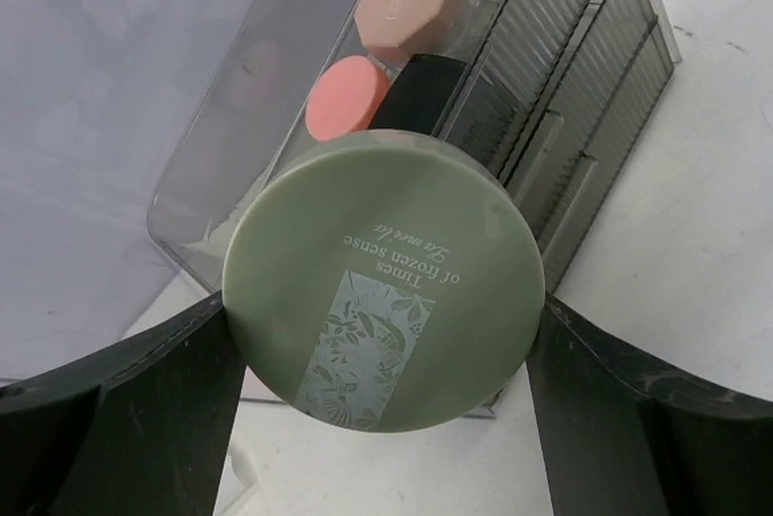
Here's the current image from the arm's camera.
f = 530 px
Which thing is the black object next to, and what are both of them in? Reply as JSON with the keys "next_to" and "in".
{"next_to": "round pink object", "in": "clear plastic container"}
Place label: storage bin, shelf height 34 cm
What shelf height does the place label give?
34 cm
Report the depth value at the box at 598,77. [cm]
26.1 cm.
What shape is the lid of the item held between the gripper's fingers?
The lid is round.
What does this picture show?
A gripper holds a round item with printed text above a clear plastic container with a few small objects in it, on a pale surface.
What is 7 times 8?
7 times 8 is 56.
